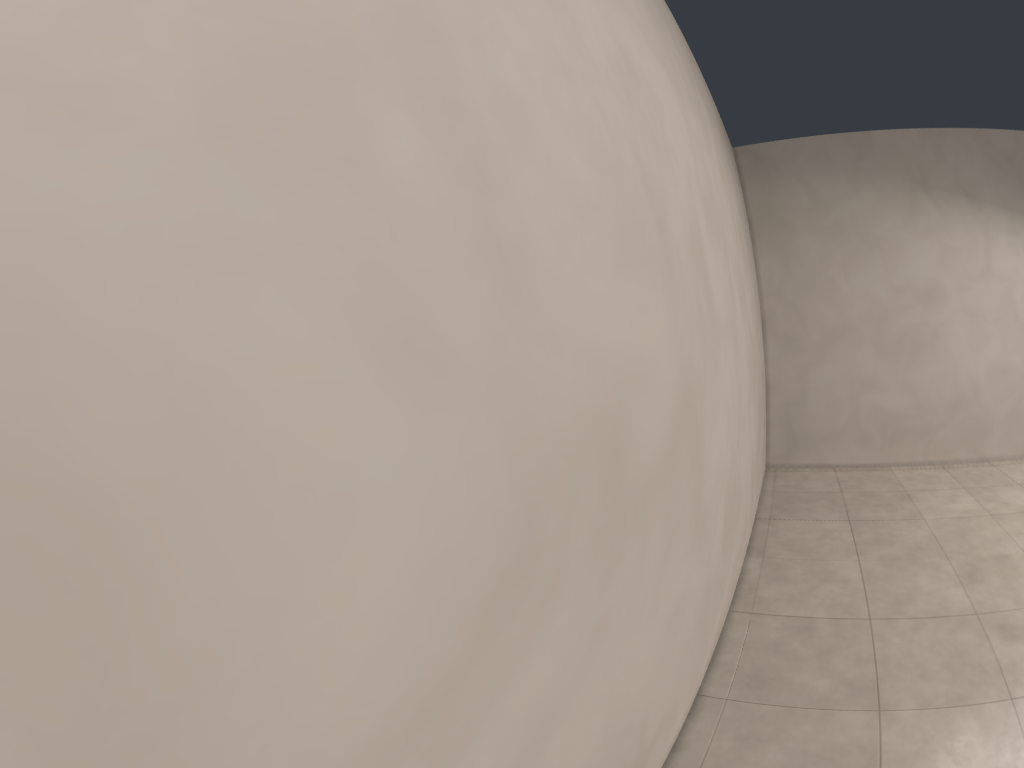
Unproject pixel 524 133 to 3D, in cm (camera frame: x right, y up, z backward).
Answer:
(1.0, 20.1, -30.4)

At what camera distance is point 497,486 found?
0.864ft

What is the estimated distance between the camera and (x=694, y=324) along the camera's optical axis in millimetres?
748

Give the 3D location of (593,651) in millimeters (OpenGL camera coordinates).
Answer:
(84, -274, -377)

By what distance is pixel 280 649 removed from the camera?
13.9 cm

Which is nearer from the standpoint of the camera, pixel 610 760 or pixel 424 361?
pixel 424 361

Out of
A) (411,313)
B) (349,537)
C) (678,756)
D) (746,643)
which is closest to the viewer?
(349,537)

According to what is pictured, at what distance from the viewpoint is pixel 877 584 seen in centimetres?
121.6

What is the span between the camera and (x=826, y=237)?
2589mm

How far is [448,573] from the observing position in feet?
0.736

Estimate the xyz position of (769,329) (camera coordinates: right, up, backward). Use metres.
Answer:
(2.045, 0.433, -2.976)

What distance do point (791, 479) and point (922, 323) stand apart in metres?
1.644

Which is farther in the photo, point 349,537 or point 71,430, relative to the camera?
point 349,537

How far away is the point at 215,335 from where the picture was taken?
132 millimetres

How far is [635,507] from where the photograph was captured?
1.516 feet

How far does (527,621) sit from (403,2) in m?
0.442

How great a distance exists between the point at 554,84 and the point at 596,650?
1.894 feet

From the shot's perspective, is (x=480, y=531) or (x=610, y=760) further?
(x=610, y=760)

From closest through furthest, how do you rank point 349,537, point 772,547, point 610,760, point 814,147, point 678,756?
point 349,537 → point 610,760 → point 678,756 → point 772,547 → point 814,147

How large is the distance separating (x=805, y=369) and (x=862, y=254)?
3.432 feet

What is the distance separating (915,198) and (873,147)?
20.74 inches

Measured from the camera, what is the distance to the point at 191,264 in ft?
0.402

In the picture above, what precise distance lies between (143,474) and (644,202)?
0.609 m
